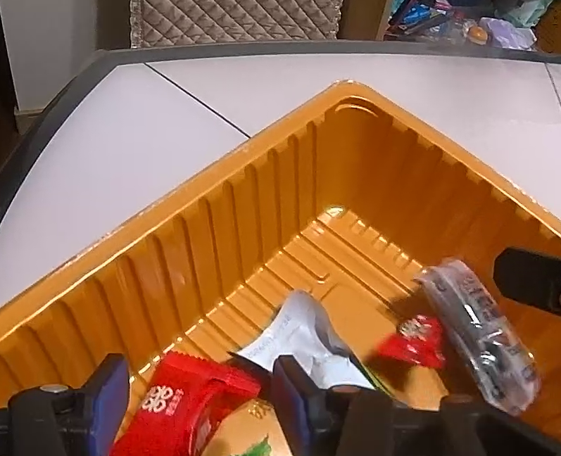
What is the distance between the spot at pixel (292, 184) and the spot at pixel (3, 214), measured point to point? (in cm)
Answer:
16.6 centimeters
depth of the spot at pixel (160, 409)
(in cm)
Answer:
19.6 centimeters
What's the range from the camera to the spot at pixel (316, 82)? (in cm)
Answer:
40.4 centimeters
